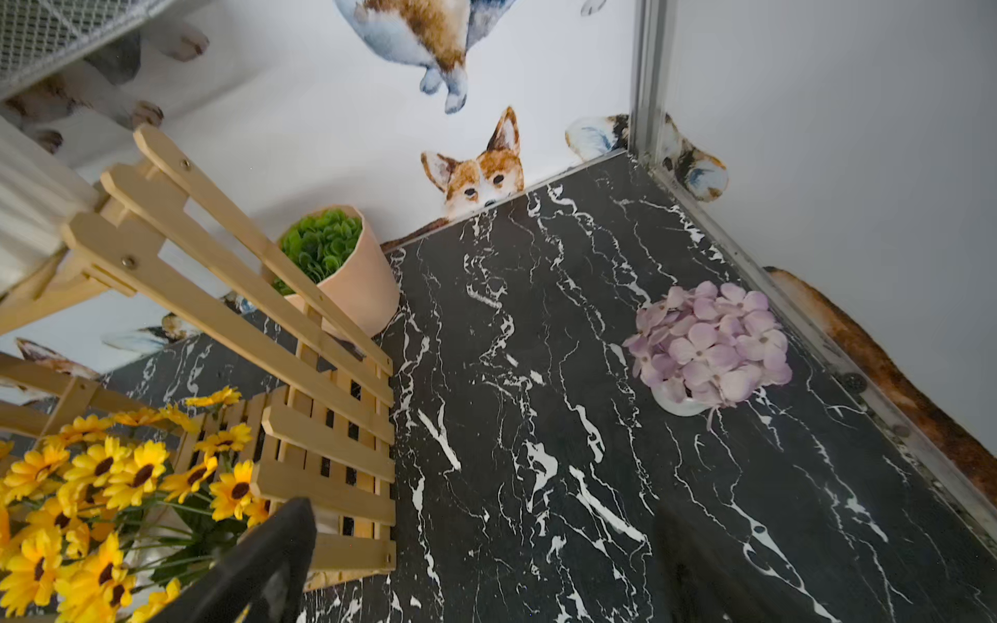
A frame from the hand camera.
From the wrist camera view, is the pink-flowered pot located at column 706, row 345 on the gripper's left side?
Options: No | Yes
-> No
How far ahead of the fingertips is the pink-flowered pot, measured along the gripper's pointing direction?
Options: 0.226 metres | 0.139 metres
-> 0.139 metres
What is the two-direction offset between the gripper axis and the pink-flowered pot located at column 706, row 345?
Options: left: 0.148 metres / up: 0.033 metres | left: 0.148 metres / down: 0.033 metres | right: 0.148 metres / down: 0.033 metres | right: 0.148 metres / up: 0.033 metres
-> right: 0.148 metres / down: 0.033 metres
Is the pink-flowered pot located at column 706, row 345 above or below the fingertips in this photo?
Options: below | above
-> above
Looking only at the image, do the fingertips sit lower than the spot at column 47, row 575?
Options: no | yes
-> no
